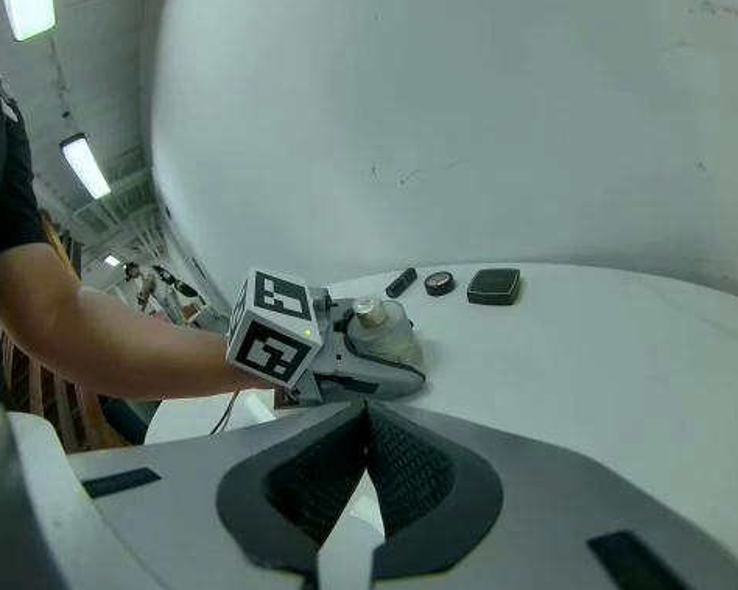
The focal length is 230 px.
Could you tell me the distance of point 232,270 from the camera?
1558 mm

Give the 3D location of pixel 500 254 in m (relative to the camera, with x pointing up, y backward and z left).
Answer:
(0.069, -0.369, -0.226)

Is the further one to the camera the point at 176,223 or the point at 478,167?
the point at 176,223

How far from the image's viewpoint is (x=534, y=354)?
0.209 meters

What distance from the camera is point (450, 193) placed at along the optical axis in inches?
14.28

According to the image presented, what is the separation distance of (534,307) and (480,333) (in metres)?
0.081

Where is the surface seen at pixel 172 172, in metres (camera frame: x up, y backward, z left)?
(0.927, -1.350, 1.494)

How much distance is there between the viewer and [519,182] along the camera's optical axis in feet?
0.937

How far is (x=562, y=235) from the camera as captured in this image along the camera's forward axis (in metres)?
0.284

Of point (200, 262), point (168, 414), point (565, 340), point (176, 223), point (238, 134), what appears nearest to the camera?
point (565, 340)

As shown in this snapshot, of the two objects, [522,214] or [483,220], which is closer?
[522,214]

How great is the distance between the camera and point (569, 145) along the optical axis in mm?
213

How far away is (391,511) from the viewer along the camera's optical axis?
2.86 inches

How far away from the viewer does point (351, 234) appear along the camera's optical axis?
1.879 feet

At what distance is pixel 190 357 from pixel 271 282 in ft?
0.432

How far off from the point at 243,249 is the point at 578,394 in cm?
134.9

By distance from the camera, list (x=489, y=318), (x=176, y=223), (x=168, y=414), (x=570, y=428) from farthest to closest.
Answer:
(x=176, y=223) > (x=168, y=414) > (x=489, y=318) > (x=570, y=428)

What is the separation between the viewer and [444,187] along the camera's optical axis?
14.33 inches

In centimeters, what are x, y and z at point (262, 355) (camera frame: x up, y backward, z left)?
(-5.1, -18.6, 9.0)

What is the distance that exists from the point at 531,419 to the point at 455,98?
399 millimetres

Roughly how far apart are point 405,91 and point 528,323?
381 mm

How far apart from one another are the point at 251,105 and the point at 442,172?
22.30 inches

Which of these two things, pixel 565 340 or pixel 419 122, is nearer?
pixel 565 340
